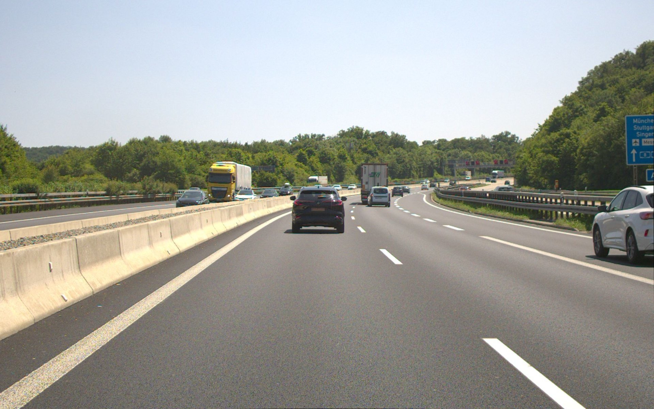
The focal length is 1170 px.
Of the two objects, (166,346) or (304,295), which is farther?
(304,295)

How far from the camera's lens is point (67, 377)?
9.40 metres

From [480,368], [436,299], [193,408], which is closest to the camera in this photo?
[193,408]

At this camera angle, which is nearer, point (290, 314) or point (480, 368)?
point (480, 368)

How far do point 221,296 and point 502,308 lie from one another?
404 cm

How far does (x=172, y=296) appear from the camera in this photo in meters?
16.4

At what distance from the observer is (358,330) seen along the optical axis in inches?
504

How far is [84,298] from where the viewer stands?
49.6 ft

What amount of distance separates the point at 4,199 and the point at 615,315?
56.6m

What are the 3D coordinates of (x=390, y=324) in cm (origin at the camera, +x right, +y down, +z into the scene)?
(76, 143, 1356)

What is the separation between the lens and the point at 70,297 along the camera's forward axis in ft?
47.1

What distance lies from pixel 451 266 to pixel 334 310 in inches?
359

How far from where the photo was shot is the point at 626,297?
55.3 ft

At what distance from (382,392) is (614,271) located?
1437cm

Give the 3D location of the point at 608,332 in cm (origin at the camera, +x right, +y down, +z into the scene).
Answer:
(309, 143, 1275)

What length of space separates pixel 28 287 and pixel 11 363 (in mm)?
2947

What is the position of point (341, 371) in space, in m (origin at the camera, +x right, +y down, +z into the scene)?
(0.14, 1.42, 9.75)

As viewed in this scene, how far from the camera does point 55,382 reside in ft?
30.1

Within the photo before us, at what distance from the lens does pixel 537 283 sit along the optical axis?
19.3 m

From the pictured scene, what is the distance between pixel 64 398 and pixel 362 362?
2.85 m

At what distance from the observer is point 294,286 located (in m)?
18.2

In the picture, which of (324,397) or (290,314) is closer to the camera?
(324,397)

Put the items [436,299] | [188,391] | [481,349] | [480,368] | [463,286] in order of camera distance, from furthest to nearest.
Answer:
[463,286]
[436,299]
[481,349]
[480,368]
[188,391]
